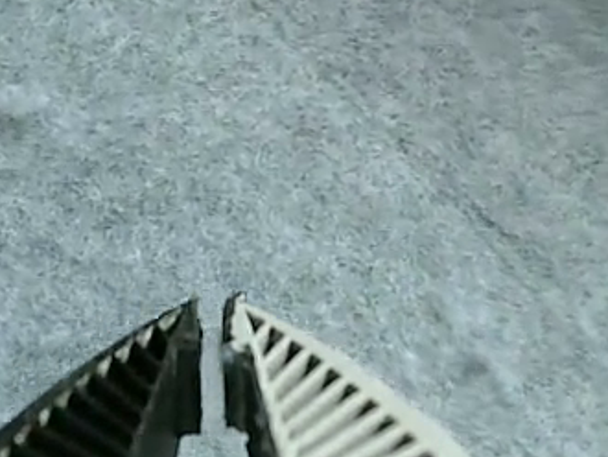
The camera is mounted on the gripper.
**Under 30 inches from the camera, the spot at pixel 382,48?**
yes

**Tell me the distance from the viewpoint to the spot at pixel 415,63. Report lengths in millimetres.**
299 millimetres

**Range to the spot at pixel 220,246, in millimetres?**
253 millimetres

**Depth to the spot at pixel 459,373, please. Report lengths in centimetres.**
24.6 centimetres

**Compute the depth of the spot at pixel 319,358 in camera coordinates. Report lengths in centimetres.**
11.7 centimetres

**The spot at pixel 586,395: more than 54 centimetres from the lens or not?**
no

